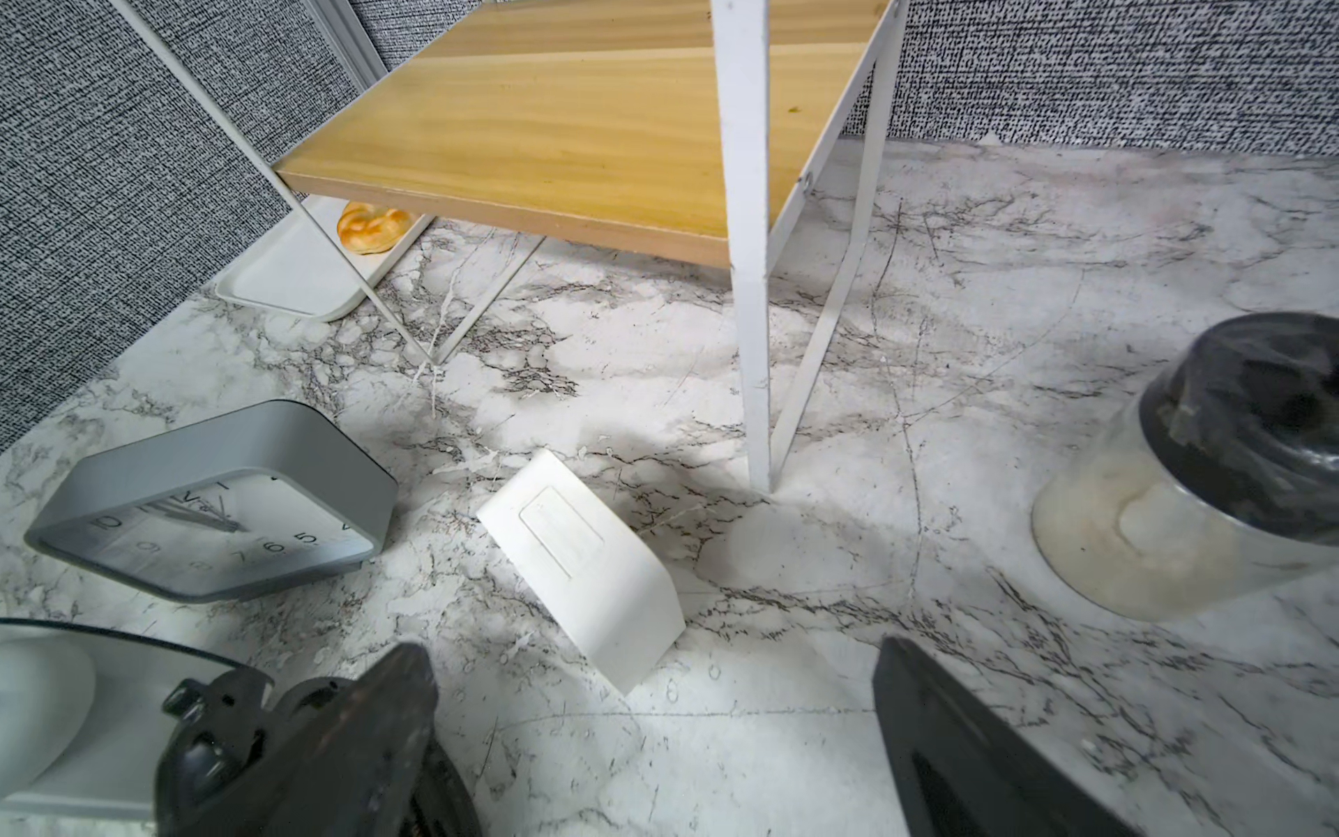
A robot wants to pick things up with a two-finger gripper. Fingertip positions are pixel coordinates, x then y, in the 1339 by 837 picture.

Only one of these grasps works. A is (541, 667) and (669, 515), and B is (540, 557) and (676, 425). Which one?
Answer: A

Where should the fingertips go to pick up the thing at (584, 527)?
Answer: [[531, 618], [637, 508]]

